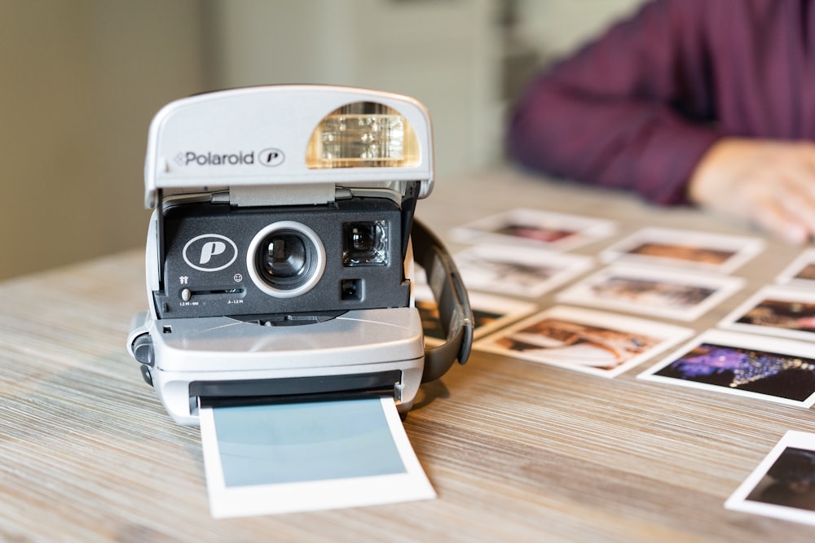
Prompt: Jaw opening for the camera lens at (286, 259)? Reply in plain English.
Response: To fit around the camera lens at (286, 259), the fingers should spread 0.036 m.

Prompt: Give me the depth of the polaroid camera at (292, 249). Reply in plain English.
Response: The distance from the camera to the polaroid camera at (292, 249) is 0.650 m.

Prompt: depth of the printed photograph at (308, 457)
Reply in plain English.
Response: The printed photograph at (308, 457) lies at roughly 0.593 m from the camera.

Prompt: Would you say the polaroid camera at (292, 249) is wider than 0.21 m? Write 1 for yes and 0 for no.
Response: 0

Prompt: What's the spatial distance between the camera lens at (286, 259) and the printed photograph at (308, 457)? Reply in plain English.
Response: Taking depth into account, the camera lens at (286, 259) and the printed photograph at (308, 457) are 0.105 m apart.

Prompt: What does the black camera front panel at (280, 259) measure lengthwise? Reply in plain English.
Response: Based on the photo, the length of the black camera front panel at (280, 259) is estimated at 0.112 m.

